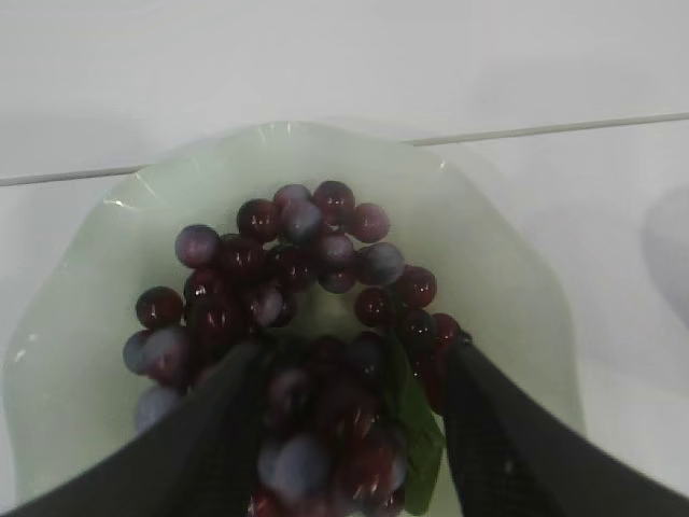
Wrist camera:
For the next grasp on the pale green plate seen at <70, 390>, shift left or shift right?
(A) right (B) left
B

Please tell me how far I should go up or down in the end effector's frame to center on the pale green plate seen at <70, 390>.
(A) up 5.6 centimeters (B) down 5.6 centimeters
B

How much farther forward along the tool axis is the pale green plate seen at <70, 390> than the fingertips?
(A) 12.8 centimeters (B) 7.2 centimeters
B

